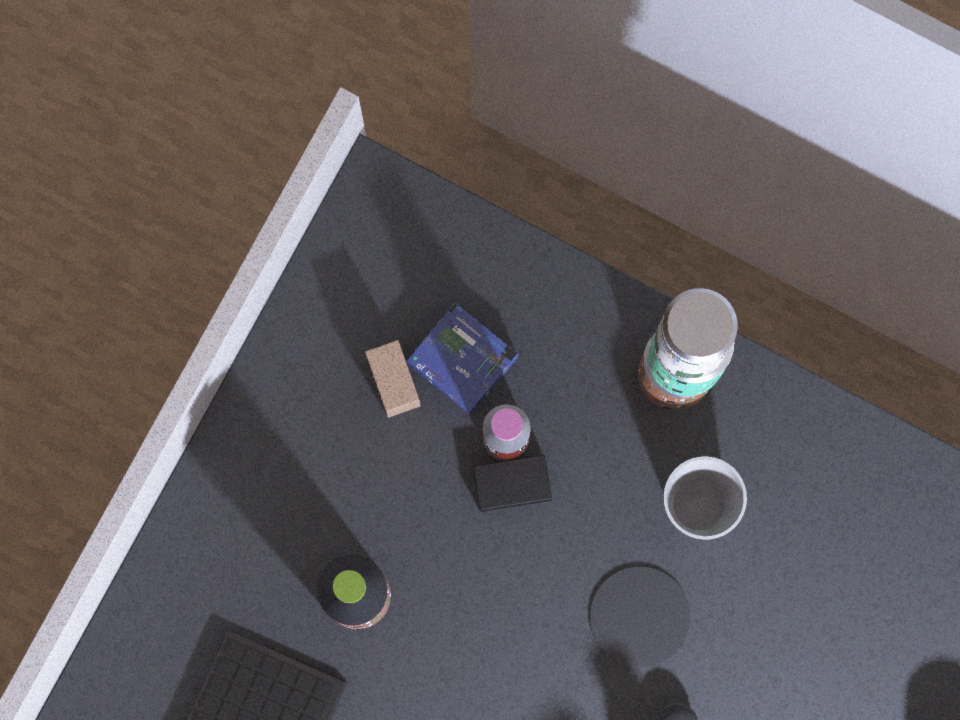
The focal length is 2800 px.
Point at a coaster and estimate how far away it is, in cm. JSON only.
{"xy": [640, 616], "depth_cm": 277.5}
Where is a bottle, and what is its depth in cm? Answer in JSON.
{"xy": [506, 432], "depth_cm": 268.0}
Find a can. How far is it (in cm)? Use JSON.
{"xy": [695, 333], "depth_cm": 247.2}
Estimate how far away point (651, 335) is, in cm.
281.7
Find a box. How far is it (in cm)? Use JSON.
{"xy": [512, 483], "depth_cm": 277.2}
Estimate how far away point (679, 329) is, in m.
2.472
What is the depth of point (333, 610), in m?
2.642
